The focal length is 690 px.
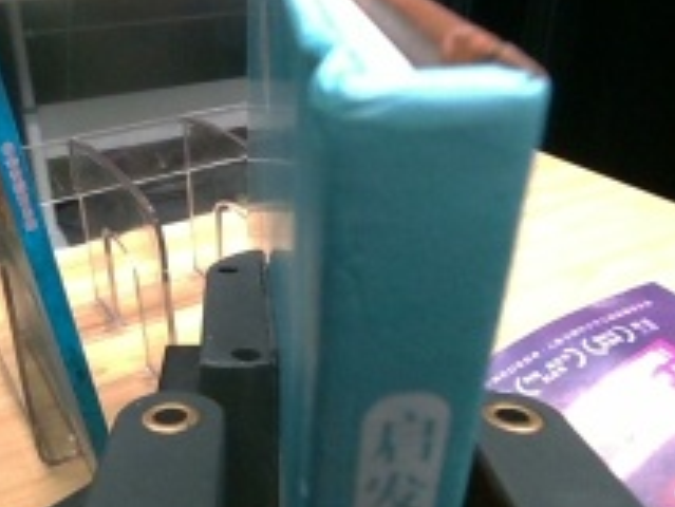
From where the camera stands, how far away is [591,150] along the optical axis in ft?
5.512

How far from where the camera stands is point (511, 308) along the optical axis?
19.56 inches

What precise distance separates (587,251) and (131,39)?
164.6cm

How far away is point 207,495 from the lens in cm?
6.0

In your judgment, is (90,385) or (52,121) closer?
(90,385)

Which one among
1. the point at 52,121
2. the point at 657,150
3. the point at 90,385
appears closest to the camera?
the point at 90,385

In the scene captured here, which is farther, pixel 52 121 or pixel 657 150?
pixel 52 121

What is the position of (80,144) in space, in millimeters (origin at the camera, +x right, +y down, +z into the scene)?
(-158, -68, 407)

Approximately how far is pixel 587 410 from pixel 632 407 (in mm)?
19

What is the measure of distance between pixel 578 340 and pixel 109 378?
0.265m

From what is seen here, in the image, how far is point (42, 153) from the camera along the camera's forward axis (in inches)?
15.83

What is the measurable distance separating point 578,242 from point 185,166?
0.329 meters

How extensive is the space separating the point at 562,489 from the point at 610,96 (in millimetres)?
1685

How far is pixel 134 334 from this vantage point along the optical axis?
0.438m

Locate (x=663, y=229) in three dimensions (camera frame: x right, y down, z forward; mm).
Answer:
(267, -19, 618)

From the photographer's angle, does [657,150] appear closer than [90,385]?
No

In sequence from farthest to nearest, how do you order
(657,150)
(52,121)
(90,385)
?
(52,121) > (657,150) > (90,385)

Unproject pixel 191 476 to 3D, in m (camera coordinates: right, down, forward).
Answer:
(-0.014, 0.021, 0.063)

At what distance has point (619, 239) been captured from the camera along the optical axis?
0.599 metres

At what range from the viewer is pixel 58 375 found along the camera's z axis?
25.7cm

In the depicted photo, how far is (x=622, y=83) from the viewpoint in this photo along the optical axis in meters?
1.581

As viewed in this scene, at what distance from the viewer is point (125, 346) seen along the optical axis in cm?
42.6

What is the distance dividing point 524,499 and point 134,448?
37 millimetres
